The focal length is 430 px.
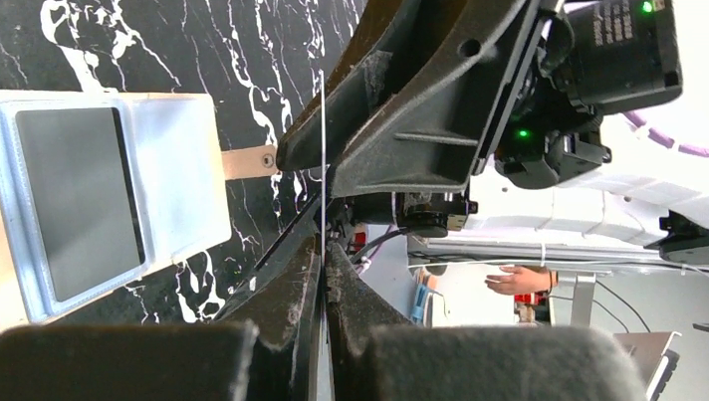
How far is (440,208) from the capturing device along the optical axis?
0.478 metres

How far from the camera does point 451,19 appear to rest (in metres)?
0.188

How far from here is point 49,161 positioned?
0.594 feet

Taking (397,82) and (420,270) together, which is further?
(420,270)

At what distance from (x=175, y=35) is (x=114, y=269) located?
0.152 meters

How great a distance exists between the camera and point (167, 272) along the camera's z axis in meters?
0.262

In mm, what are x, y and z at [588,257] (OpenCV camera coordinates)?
(384, 93, 730)

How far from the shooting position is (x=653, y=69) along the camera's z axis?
7.95 inches

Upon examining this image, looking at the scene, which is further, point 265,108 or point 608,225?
point 608,225

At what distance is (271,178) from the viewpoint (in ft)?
1.239

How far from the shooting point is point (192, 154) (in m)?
0.271

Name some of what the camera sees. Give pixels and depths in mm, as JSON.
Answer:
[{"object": "dark grey card", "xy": [78, 201], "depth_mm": 194}]

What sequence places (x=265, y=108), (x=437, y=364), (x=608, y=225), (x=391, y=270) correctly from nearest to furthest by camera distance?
1. (x=437, y=364)
2. (x=265, y=108)
3. (x=608, y=225)
4. (x=391, y=270)

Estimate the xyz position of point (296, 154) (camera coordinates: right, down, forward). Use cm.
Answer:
(-2.3, -1.8, 17.1)

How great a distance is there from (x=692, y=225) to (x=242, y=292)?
0.423m

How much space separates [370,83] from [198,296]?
19.1 cm

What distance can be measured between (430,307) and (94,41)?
2.538 feet

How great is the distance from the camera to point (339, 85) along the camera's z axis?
0.178 m
